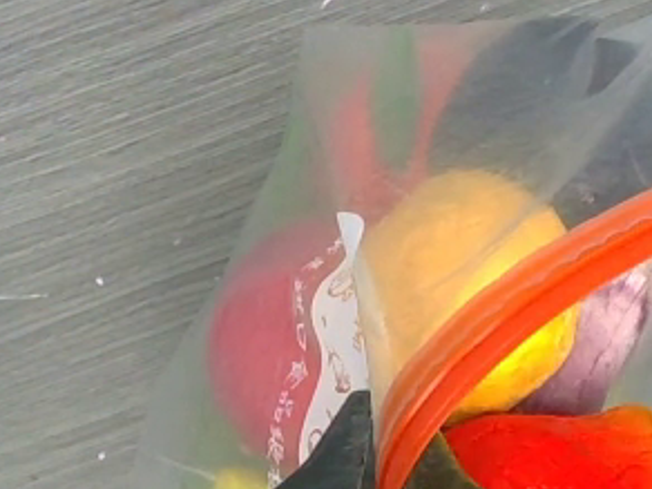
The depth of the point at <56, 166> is 14.9 inches.
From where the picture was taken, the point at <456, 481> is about 4.0 inches away.
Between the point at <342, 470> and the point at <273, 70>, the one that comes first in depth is the point at <342, 470>.
